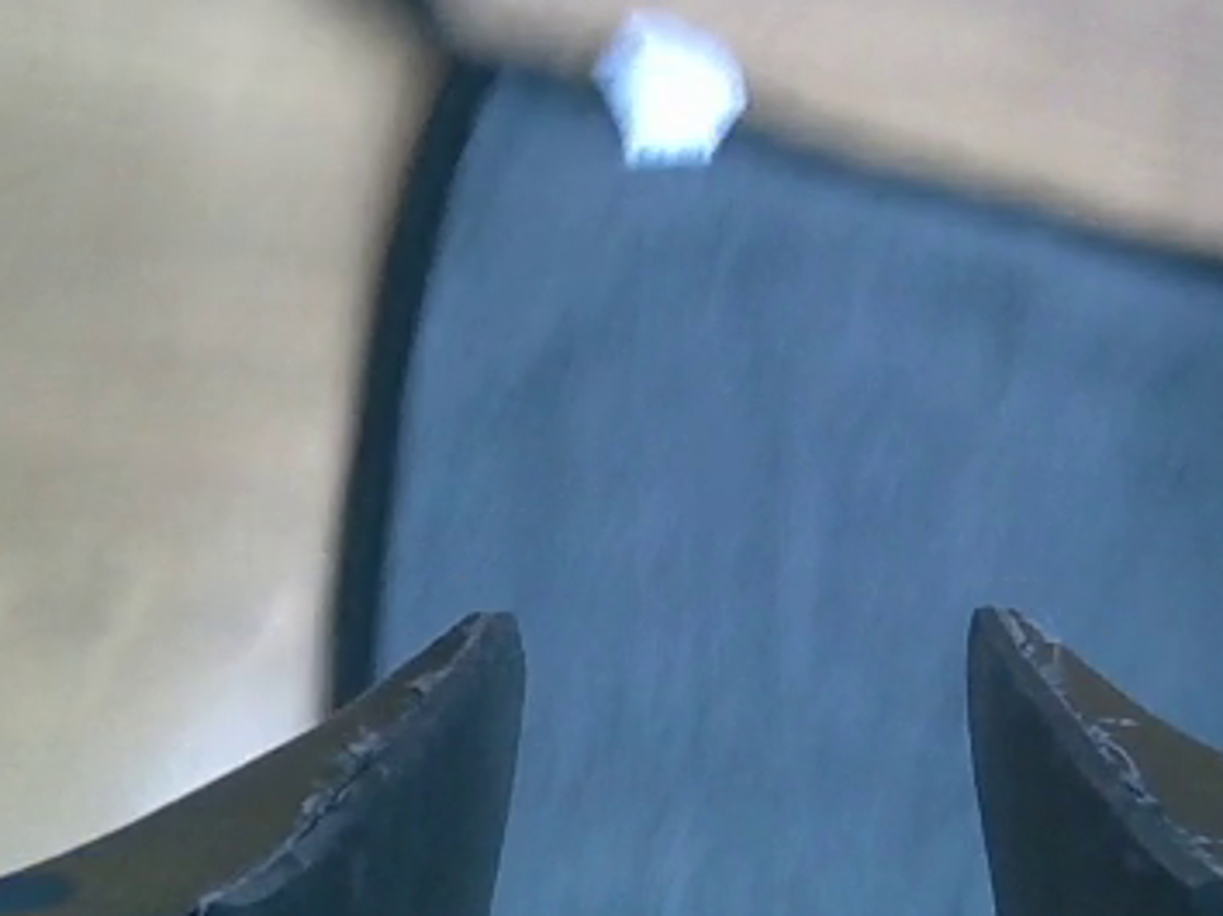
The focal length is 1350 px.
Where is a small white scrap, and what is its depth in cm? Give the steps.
Location: (668, 81)
Opposite edges: (606, 56), (724, 135)
Apparent span = √((724 − 606)² + (135 − 56)²) = 142 px
True span ≈ 3.1 cm
Depth = focal length × true span / apparent span = 1350 × 3.1 / 142 = 29.5 cm
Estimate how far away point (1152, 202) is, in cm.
35.6
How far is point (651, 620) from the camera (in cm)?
29.3
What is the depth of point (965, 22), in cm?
33.0
